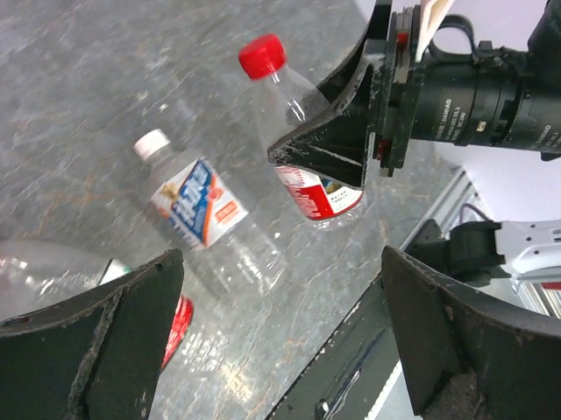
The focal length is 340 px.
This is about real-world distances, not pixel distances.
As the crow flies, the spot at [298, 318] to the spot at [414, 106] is 0.308 m.
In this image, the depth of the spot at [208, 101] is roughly 0.426 m.
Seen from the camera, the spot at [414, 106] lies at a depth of 0.195 m.
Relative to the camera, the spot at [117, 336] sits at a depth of 0.091 m.
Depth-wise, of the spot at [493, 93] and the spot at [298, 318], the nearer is the spot at [493, 93].
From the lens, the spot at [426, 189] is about 0.660 m away.
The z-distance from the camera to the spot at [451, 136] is 0.218 m.
